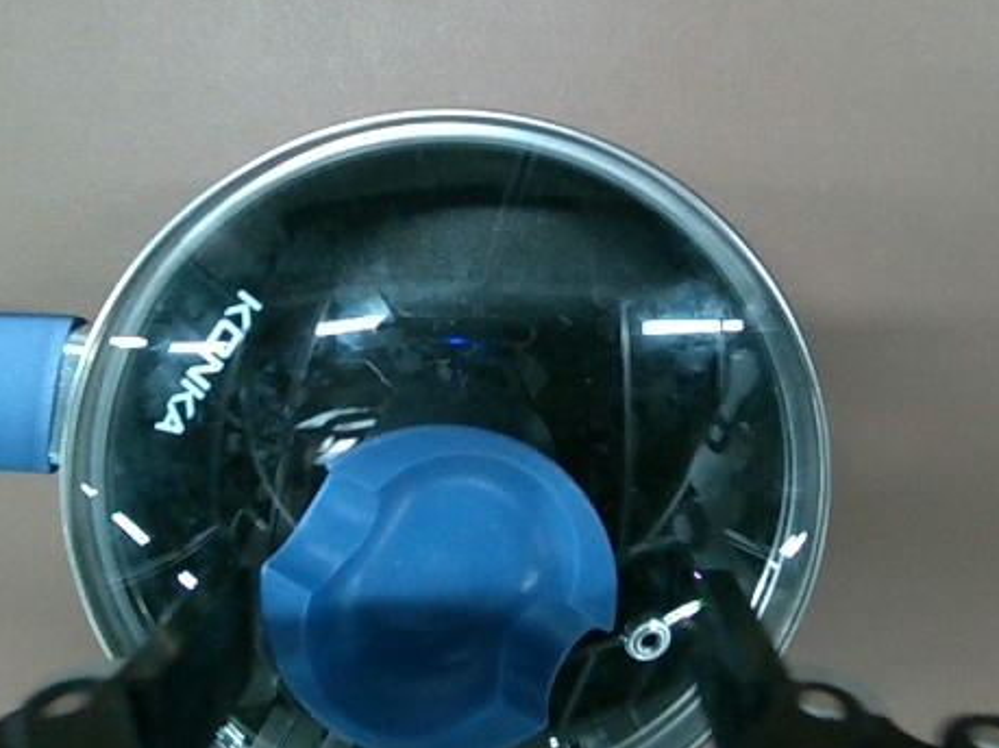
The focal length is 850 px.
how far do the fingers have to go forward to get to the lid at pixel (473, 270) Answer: That'd be 1.8 cm.
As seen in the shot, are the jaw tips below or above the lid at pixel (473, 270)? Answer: In the shot, the jaw tips are below the lid at pixel (473, 270).
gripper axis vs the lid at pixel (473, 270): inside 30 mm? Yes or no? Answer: no
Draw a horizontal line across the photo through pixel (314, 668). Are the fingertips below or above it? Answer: In the photo, the fingertips are above pixel (314, 668).
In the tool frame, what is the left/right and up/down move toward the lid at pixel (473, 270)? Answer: Move 0.1 cm left and 6.2 cm up.
